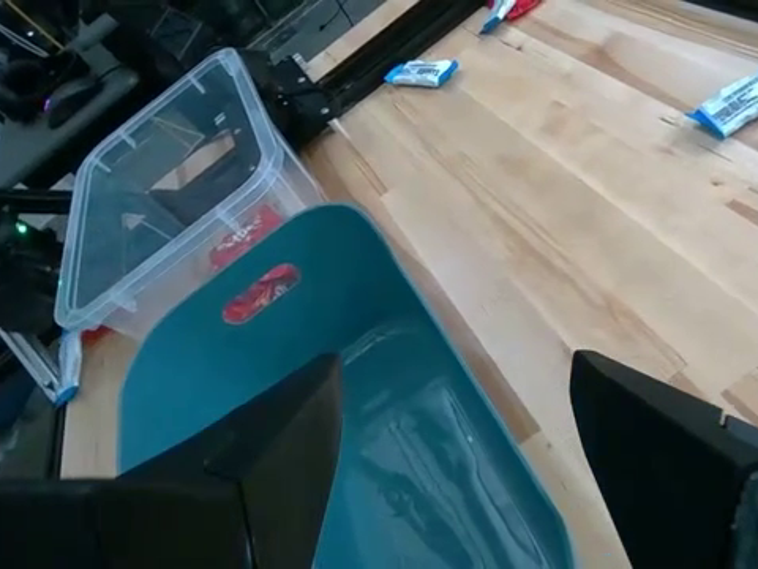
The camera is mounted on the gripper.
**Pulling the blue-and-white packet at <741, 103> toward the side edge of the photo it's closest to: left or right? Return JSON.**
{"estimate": "right"}

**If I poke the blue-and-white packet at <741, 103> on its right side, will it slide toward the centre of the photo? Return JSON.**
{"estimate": "yes"}

